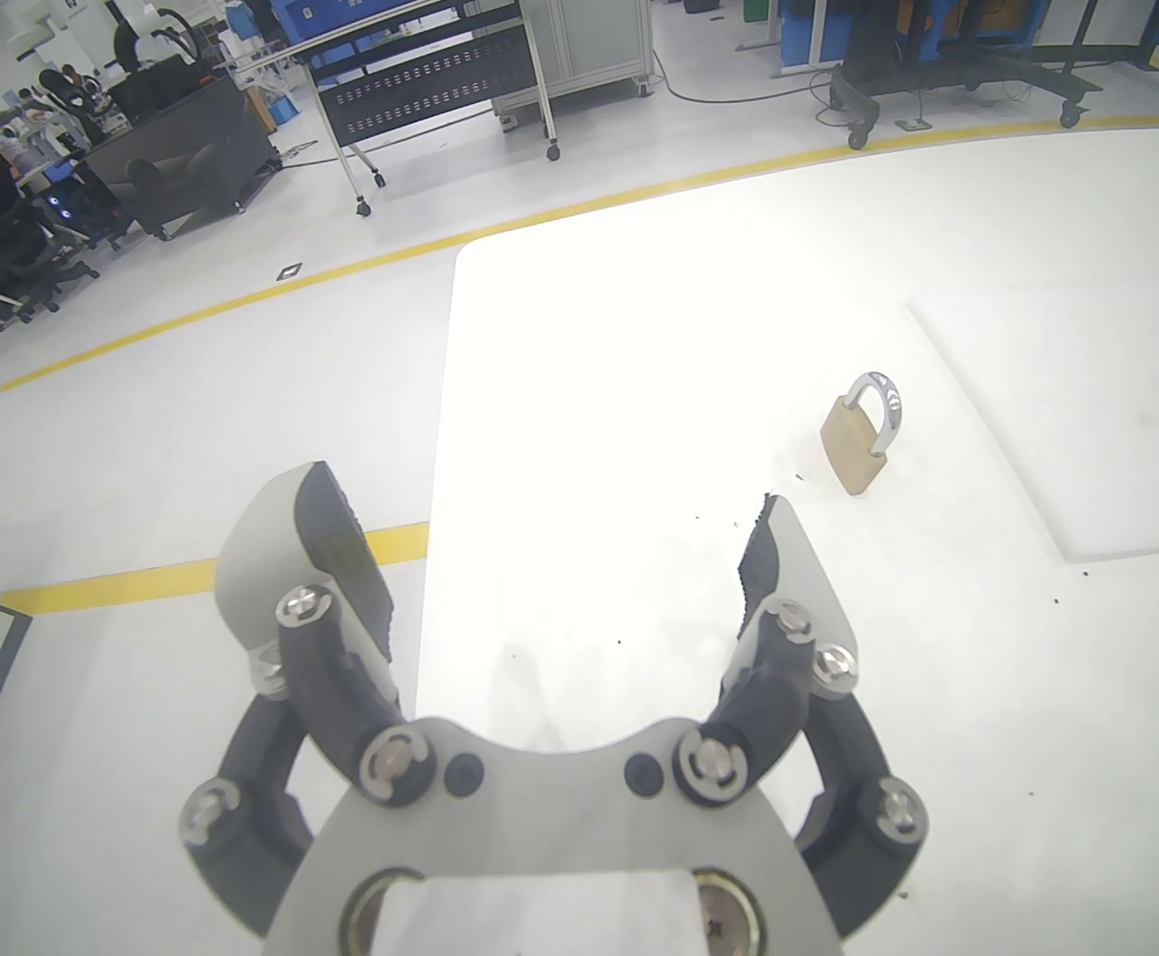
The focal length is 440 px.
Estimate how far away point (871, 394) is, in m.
0.255
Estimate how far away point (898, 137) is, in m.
1.699
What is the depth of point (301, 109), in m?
4.454
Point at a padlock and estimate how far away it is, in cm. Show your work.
Pixel: (858, 436)
Opposite edges: (828, 414), (889, 445)
Size in the image = sqrt((889 - 828)^2 + (445 - 414)^2) = 68 px
True size: about 3.5 cm
Distance from the camera = focal length * true size / size in the image = 440 * 3.5 / 68 = 22.6 cm
